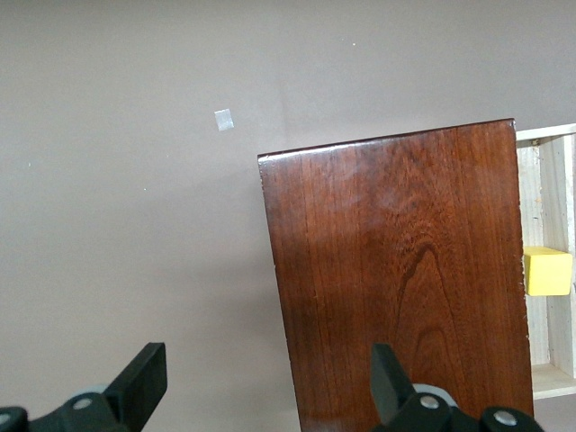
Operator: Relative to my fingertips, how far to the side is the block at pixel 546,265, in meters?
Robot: right: 0.310
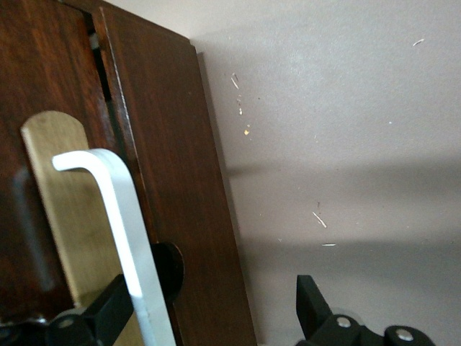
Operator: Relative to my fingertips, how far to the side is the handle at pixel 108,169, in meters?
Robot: left: 0.044
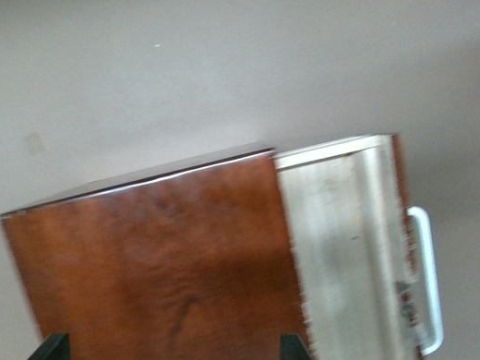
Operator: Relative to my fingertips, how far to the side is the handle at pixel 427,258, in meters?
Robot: right: 0.257
